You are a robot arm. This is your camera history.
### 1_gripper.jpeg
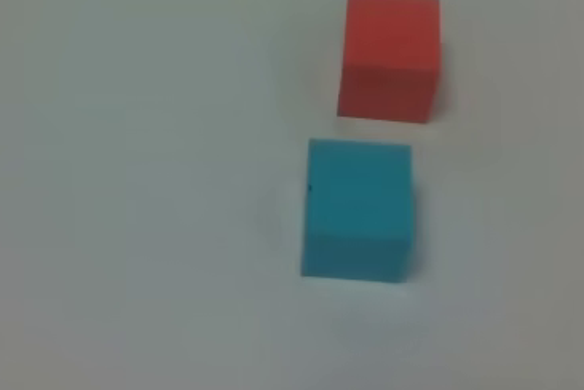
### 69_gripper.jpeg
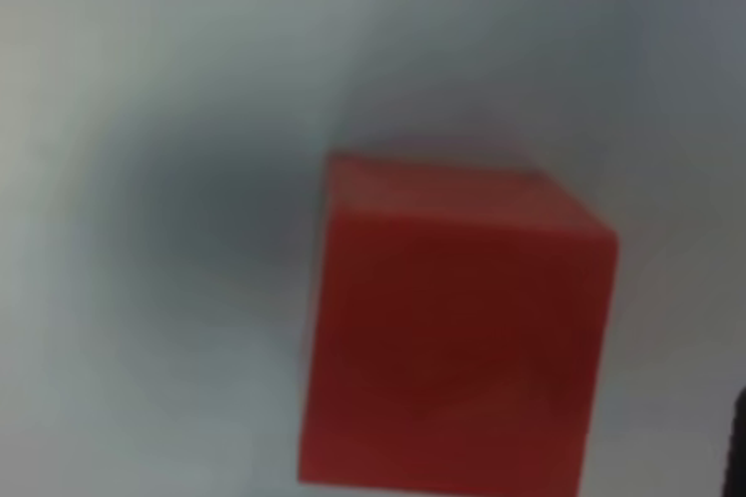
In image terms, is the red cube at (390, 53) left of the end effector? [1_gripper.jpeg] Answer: no
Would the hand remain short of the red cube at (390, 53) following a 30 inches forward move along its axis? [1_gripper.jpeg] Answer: no
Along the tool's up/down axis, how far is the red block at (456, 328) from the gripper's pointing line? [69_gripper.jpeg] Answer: up 0.4 inches
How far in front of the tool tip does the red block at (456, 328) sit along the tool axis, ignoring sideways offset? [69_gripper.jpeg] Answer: approximately 0.5 inches
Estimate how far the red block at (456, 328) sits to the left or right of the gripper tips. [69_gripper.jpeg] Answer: right 0.6 inches
